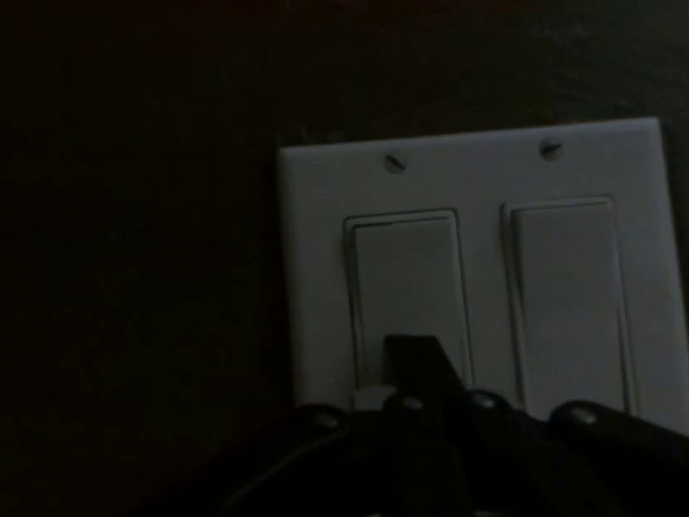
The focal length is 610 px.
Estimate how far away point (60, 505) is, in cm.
16.9
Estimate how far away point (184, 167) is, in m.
0.175
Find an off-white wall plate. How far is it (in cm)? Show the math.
Pixel: (316, 274)
Endpoints: (290, 309), (680, 276)
Span in pixels = sqrt((680 - 290)^2 + (309 - 276)^2) = 391 px
Actual span ≈ 11.2 cm
Depth = focal length * actual span / span in pixels = 610 * 11.2 / 391 = 17.5 cm
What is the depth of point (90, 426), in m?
0.170
